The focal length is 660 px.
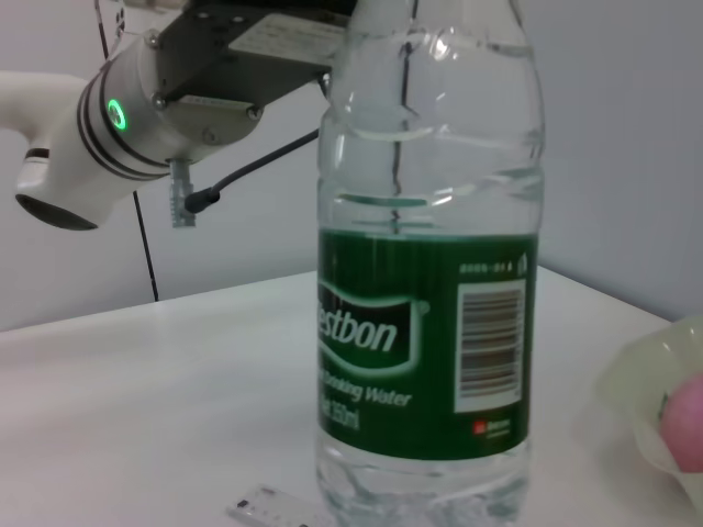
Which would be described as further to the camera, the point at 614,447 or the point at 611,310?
the point at 611,310

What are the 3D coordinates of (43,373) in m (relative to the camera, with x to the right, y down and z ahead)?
(-0.264, 0.091, 0.563)

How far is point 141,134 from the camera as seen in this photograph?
0.860 feet

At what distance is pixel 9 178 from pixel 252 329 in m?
0.30

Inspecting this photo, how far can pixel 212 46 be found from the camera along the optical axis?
0.20m

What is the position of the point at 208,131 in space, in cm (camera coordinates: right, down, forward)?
(-5.5, -4.9, 24.4)

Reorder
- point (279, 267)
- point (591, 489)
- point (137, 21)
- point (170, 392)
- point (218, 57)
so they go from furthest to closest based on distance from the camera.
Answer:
point (279, 267)
point (170, 392)
point (591, 489)
point (137, 21)
point (218, 57)

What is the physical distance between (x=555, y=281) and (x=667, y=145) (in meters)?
0.17

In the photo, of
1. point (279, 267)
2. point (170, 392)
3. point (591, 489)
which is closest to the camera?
point (591, 489)

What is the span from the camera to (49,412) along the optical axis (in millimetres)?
496

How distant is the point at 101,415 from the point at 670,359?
385 millimetres

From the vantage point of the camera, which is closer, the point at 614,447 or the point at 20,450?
the point at 614,447

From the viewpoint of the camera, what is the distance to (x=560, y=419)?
1.384ft

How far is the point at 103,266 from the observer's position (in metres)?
0.74

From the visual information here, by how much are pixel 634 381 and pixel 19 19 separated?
0.63 m

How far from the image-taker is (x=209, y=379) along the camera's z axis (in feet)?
1.72

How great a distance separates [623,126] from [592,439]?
0.32m

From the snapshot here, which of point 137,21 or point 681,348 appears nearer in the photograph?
point 137,21

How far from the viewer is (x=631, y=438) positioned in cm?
39.6

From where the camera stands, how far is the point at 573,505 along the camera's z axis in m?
0.34

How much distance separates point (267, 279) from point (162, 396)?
1.052 ft

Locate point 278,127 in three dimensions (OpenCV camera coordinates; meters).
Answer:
(-0.091, -0.157, 0.761)

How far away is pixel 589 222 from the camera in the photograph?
2.231ft
